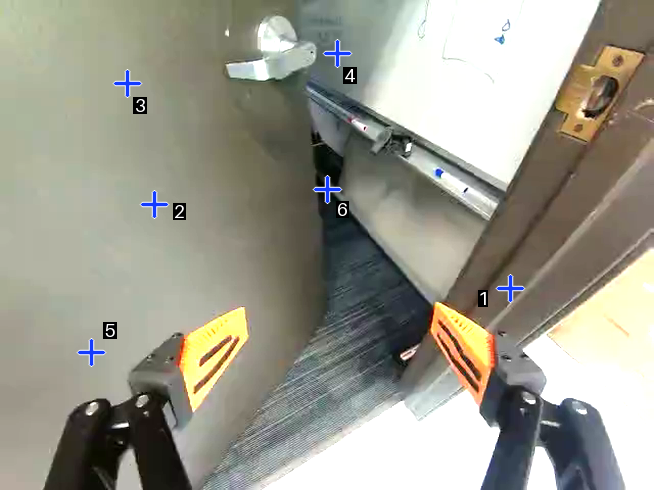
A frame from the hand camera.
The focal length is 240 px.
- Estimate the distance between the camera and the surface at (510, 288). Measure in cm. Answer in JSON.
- {"estimate_cm": 32.8}
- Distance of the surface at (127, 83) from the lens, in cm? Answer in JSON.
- {"estimate_cm": 24.1}
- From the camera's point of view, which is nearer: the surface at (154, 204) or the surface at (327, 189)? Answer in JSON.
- {"estimate": "surface at (154, 204)"}
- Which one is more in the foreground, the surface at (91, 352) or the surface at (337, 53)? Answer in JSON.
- {"estimate": "surface at (91, 352)"}
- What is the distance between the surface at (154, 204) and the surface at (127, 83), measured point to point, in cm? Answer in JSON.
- {"estimate_cm": 13.3}
